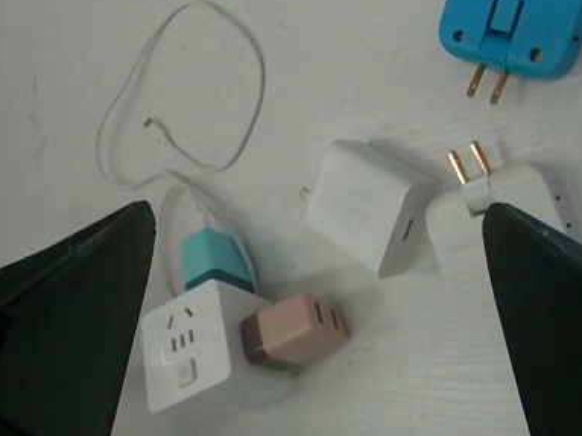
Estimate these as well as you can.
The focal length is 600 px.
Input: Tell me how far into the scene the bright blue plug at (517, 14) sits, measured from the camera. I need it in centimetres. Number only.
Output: 26.7
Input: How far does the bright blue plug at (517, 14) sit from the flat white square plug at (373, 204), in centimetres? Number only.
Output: 11.2
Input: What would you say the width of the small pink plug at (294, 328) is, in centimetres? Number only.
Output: 6.0
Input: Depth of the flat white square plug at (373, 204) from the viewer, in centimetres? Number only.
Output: 29.8
